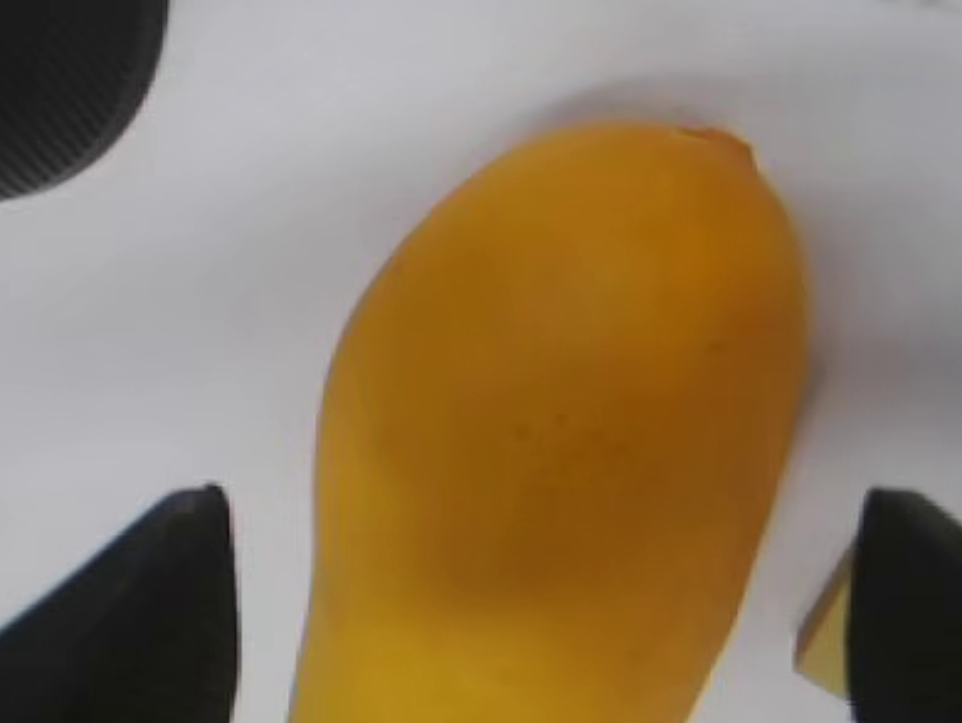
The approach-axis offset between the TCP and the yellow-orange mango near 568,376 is 32 mm.
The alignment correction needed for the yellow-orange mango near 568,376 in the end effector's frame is 5 mm right and 5 mm up.
